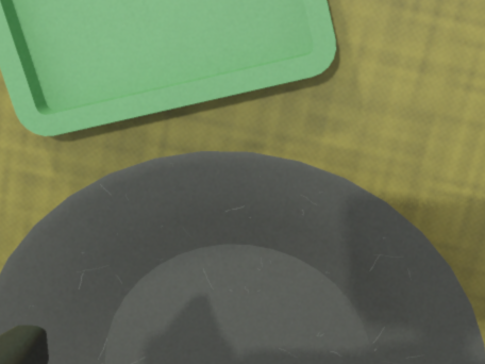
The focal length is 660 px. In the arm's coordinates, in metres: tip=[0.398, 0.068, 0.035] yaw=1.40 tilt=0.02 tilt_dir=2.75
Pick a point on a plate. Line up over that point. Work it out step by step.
Plate: at (237, 291)
Spot straight below the gripper: (328, 207)
Offset right in the image ≈ -0.030 m
Offset up in the image ≈ -0.033 m
Image right, in the arm's axes = (cos(yaw), sin(yaw)) = (cos(1.40), sin(1.40)) = (0.170, 0.985)
Image up, in the arm's axes = (-sin(yaw), cos(yaw)) = (-0.985, 0.170)
Move = offset right · image right + offset up · image up = -0.030 · (0.170, 0.985) + (-0.033) · (-0.985, 0.170) = (0.027, -0.035) m
New position = tip + move = (0.398, 0.068) + (0.027, -0.035) = (0.425, 0.033) m
Distance to move = √(0.027² + (-0.035)²) = 0.044 m
Lined up to begin with (within 0.02 m)? 0.044 ≥ 0.02, so no
